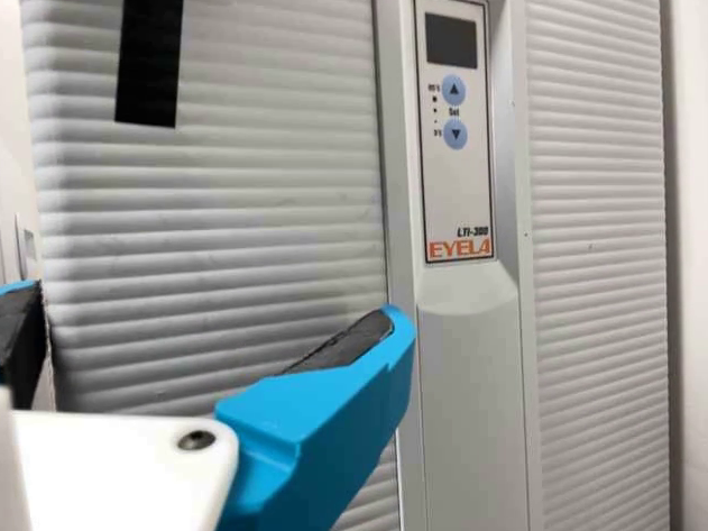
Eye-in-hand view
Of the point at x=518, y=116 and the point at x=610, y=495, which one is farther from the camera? the point at x=610, y=495
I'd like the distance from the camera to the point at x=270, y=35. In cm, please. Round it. 19 cm
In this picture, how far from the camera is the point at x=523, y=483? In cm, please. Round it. 24 cm
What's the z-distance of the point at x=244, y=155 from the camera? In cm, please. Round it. 18 cm
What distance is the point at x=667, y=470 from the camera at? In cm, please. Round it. 30 cm
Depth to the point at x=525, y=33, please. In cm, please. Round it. 24 cm
